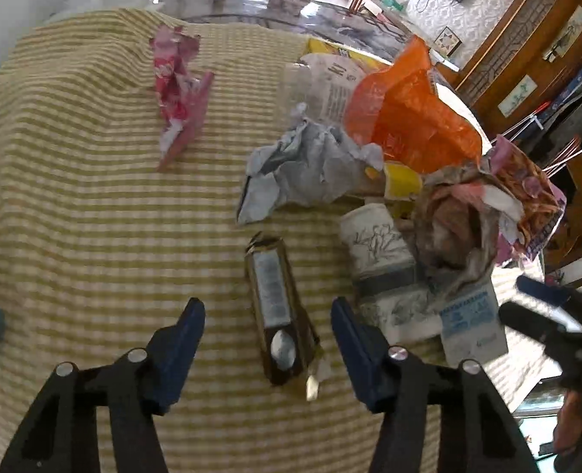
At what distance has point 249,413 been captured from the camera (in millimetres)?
129

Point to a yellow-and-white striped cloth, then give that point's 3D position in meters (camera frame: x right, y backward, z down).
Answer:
(76,180), at (-0.158, -0.146, -0.042)

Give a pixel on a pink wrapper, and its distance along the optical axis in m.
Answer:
(179, 90), 0.173 m

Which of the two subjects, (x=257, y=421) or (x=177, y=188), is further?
(x=177, y=188)

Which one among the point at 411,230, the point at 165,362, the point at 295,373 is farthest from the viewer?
the point at 411,230

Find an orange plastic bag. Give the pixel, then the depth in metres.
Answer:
(412, 111), 0.145 metres

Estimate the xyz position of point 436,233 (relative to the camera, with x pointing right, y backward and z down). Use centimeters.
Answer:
(7.7, -12.5, -0.1)

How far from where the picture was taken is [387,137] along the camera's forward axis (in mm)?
169

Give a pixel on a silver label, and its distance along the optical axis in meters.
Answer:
(276, 309), 0.118 meters

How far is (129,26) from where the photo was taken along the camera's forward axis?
0.194m

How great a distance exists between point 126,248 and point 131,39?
0.250 m

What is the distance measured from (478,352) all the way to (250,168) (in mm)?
203

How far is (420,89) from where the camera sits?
0.445 feet

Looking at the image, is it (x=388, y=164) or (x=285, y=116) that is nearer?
(x=388, y=164)

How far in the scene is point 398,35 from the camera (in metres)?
0.515

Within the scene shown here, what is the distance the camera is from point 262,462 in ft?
0.384

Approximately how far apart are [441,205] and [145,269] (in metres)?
0.172

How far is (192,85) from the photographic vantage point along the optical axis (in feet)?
0.563

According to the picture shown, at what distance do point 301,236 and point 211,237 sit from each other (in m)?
0.062

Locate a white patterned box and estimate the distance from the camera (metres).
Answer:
[382,249], 0.144 metres

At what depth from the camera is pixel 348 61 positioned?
0.228 meters

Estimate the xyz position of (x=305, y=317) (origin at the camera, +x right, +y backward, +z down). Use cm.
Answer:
(0.7, -12.4, 3.9)
